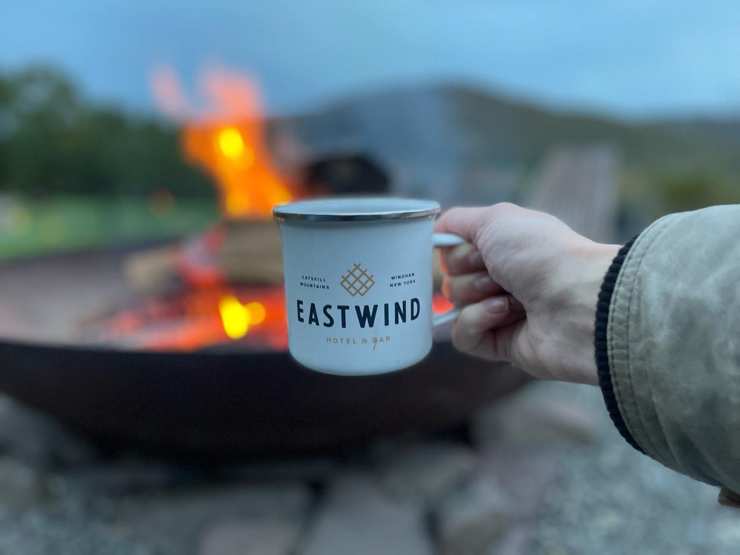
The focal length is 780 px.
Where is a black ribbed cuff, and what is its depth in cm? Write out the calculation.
Pixel: (604, 344)
Edges: (620, 249), (630, 445)
Size in the image = √((630 − 620)² + (445 − 249)²) = 196 px
Real size ≈ 9.3 cm
Distance = focal length × real size / size in the image = 780 × 9.3 / 196 = 37.0 cm
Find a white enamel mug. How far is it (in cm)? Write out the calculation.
Pixel: (360, 282)
Edges: (358, 374), (360, 199)
Size in the image = √((360 − 358)² + (374 − 199)²) = 175 px
Real size ≈ 8.8 cm
Distance = focal length × real size / size in the image = 780 × 8.8 / 175 = 39.2 cm
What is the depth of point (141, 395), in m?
0.531
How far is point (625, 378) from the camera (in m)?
0.368
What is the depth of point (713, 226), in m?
0.360
